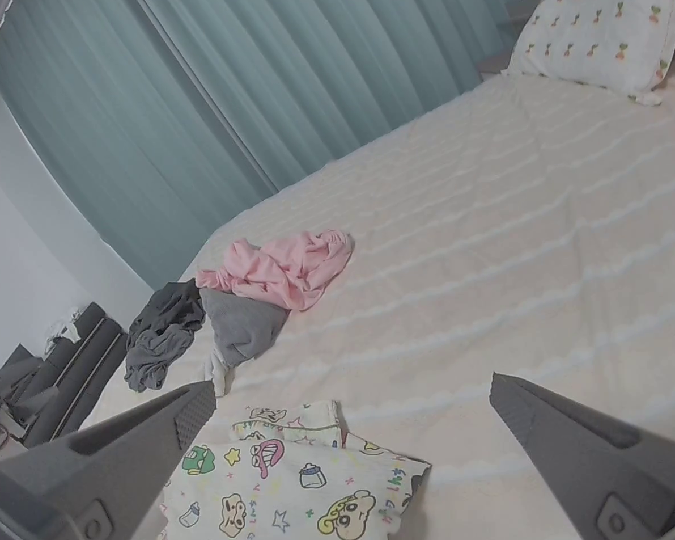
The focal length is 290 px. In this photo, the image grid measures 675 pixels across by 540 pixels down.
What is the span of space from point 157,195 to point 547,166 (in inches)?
84.79

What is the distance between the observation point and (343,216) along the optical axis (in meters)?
0.76

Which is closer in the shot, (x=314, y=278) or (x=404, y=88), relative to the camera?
(x=314, y=278)

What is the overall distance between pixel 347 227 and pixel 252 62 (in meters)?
1.22

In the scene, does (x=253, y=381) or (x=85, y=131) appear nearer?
(x=253, y=381)

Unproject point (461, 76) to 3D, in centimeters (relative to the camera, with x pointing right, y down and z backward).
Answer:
(64.7, -99.3, -125.7)

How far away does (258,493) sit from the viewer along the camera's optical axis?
272 millimetres

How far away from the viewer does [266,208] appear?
131.6 cm

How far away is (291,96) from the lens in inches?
54.09

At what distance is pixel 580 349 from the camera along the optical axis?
23.0 cm

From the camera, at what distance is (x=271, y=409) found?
1.331ft

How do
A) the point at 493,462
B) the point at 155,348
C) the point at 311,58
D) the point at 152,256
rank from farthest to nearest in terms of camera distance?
the point at 152,256
the point at 311,58
the point at 155,348
the point at 493,462

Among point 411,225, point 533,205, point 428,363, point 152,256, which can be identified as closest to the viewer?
point 428,363

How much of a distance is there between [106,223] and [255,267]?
7.359ft

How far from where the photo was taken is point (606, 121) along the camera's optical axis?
0.40m

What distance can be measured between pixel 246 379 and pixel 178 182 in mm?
1697

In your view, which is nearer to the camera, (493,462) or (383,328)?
(493,462)

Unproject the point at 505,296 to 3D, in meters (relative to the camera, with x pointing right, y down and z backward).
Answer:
(0.202, 0.036, -0.324)

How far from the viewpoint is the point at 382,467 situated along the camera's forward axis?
0.830 feet

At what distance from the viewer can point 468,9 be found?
1.03m

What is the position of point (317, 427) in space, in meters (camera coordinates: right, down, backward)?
(-0.025, 0.193, -0.340)

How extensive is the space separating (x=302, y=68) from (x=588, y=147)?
1359 millimetres

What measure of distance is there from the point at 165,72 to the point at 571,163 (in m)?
1.88
